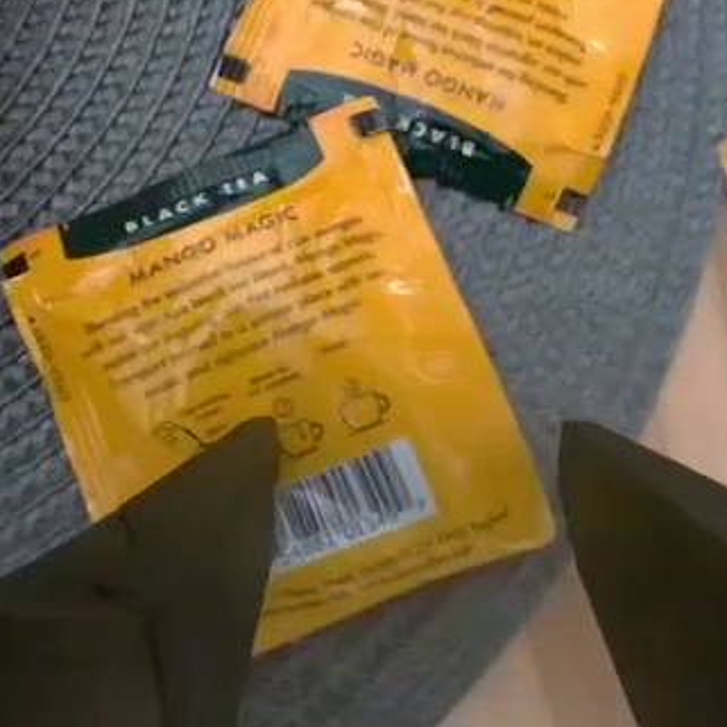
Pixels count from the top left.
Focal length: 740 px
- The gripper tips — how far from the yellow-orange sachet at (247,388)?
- 0.028 m
